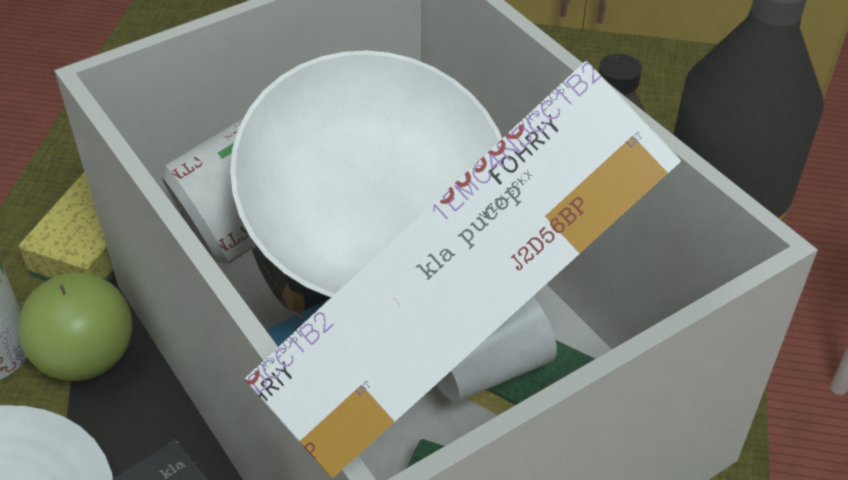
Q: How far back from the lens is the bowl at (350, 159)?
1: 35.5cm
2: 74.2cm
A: 2: 74.2cm
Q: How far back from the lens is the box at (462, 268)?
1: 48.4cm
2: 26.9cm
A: 1: 48.4cm
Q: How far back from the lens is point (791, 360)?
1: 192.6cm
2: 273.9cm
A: 1: 192.6cm
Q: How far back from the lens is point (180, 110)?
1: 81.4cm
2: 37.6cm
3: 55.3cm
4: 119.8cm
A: 1: 81.4cm
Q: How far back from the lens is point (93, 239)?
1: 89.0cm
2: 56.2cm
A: 1: 89.0cm
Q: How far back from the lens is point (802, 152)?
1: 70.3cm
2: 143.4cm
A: 1: 70.3cm
